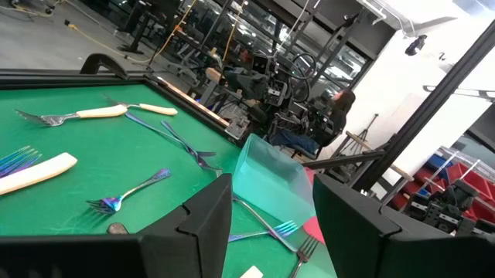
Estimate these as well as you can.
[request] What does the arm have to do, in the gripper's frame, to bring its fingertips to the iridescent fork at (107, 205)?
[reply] left 17.4 cm, down 11.1 cm, forward 14.5 cm
